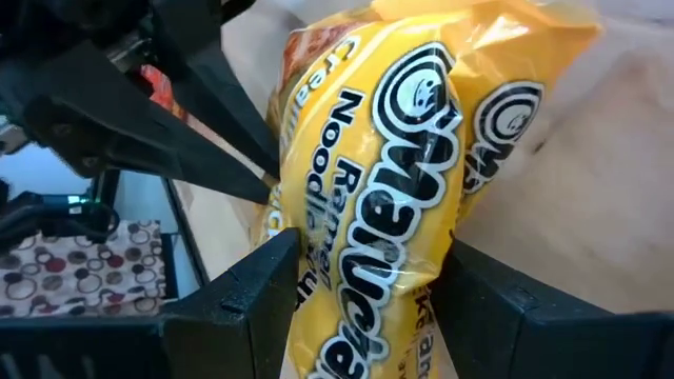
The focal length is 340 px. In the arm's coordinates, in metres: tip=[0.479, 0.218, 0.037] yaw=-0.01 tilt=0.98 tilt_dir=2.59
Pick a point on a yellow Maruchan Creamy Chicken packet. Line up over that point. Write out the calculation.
Yellow Maruchan Creamy Chicken packet: pixel (417, 78)
Spot straight below the gripper: (366, 244)
Offset right in the picture ≈ 0.035 m
Offset up in the picture ≈ 0.039 m
Picture right, in the arm's axes = (cos(yaw), sin(yaw)) = (cos(-0.01), sin(-0.01)) = (1.000, -0.010)
Picture up, in the arm's axes = (-sin(yaw), cos(yaw)) = (0.010, 1.000)
Move = offset right * picture right + offset up * picture up = 0.035 * (1.000, -0.010) + 0.039 * (0.010, 1.000) = (0.035, 0.039) m
Target = tip + move = (0.479, 0.218) + (0.035, 0.039) = (0.514, 0.257) m
Distance to move = sqrt(0.035^2 + 0.039^2) = 0.052 m
Lined up before the move (within 0.02 m)? 0.052 >= 0.02, so no
